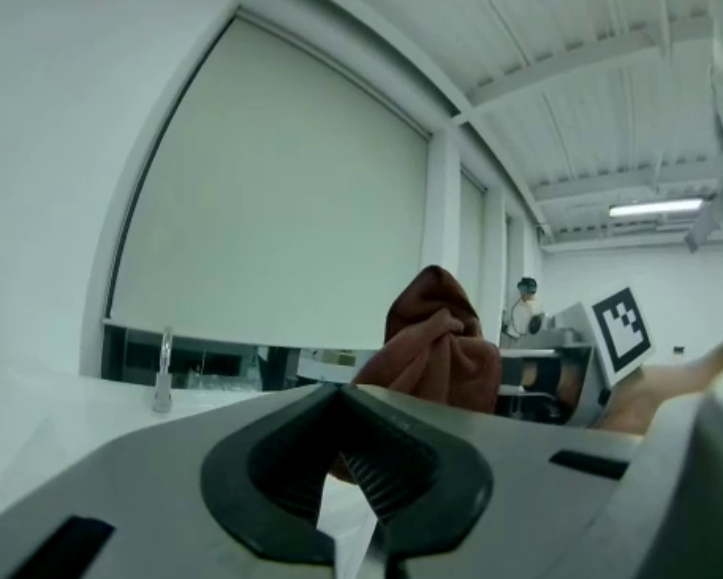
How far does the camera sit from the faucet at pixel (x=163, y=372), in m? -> Roughly 0.456 metres.
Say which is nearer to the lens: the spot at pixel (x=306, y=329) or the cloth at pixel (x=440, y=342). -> The cloth at pixel (x=440, y=342).
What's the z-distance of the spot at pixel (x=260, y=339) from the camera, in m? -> Roughly 0.912 metres.
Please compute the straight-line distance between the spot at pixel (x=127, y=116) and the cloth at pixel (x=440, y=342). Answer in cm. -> Roughly 99.2 centimetres.
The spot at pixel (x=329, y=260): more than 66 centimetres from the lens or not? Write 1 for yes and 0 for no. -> 1
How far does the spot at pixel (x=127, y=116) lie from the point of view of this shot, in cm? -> Roughly 41.9 centimetres.
